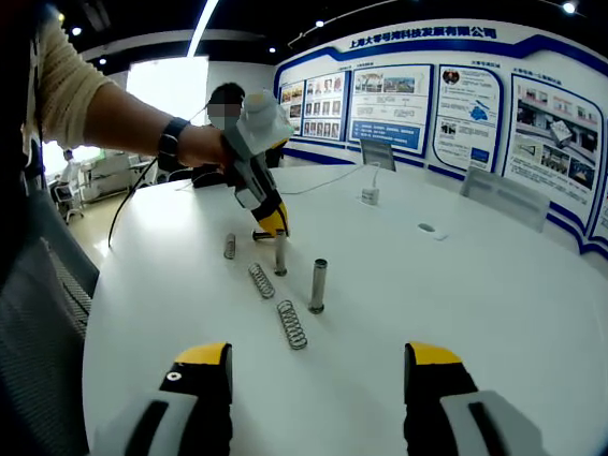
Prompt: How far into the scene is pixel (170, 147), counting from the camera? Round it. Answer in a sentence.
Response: Pixel (170, 147) is at a depth of 24 cm.

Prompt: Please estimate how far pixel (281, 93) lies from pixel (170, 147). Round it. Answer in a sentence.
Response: Between pixel (281, 93) and pixel (170, 147), the distance is 463 cm.

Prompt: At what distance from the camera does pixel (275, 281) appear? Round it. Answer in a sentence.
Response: Pixel (275, 281) appears at a camera distance of 26 cm.

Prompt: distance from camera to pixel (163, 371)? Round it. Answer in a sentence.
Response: Pixel (163, 371) lies at roughly 13 cm from the camera.

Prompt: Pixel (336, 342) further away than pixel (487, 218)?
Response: No.

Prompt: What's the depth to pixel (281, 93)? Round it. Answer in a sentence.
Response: The range from the camera to pixel (281, 93) is 403 cm.

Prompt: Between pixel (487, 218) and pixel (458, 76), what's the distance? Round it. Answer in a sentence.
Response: Pixel (458, 76) lies at a distance from pixel (487, 218) of about 183 cm.

